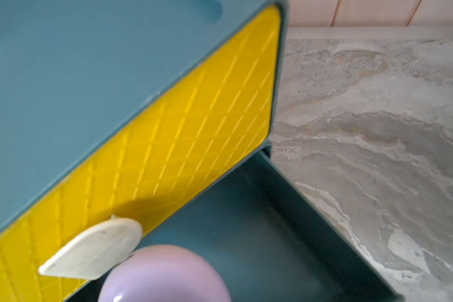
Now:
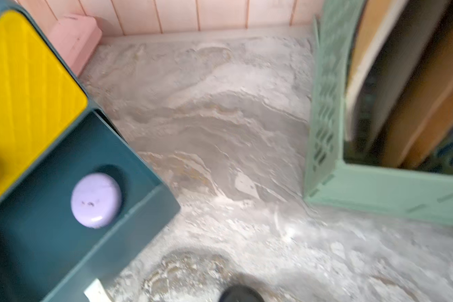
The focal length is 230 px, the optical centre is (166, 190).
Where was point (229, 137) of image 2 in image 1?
[380, 175]
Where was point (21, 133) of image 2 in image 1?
[185, 182]
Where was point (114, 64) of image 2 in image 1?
hidden
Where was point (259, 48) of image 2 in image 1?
[436, 54]
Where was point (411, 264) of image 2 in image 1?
out of view
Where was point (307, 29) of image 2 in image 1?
out of view
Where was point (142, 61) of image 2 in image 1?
hidden
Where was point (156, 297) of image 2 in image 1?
out of view
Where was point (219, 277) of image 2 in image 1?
out of view
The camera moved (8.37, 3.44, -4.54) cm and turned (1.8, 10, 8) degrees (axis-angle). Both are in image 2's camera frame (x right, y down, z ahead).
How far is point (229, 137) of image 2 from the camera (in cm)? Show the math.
In image 1: (380, 175)
Lens distortion: small
Corrected for the turn = (380, 175) rotated by (-1.8, -10, -8) degrees = (312, 160)
Shift in x = 312 - 229 = 83 px
Pixels from centre = 312 - 166 = 146 px
Depth = (focal length · move right - pixels from centre · move ahead) / shift = (230 · 8.37 - 146 · (-4.54)) / 83 = (1925.1 - (-662.84)) / 83 = 2587.94 / 83 = 31.2 cm
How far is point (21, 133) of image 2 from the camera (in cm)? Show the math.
In image 1: (185, 182)
Lens distortion: small
Corrected for the turn = (185, 182) rotated by (-1.8, -10, -8) degrees = (144, 189)
Shift in x = 144 - 21 = 123 px
Pixels from centre = 144 - 166 = -22 px
Depth = (focal length · move right - pixels from centre · move ahead) / shift = (230 · 8.37 - (-22) · (-4.54)) / 123 = (1925.1 - 99.88) / 123 = 1825.22 / 123 = 14.8 cm
